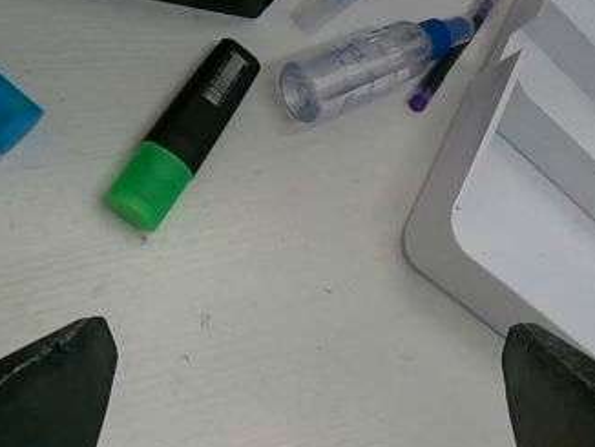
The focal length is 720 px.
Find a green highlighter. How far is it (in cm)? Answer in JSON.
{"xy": [168, 159], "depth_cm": 31.3}
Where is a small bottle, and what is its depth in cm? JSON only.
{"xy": [327, 84], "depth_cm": 35.1}
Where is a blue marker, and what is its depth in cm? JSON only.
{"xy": [331, 2], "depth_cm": 39.1}
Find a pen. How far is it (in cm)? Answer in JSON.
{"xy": [488, 2], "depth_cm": 45.5}
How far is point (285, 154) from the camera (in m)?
0.363
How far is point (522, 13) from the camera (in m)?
0.449
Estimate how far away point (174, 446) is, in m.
0.307
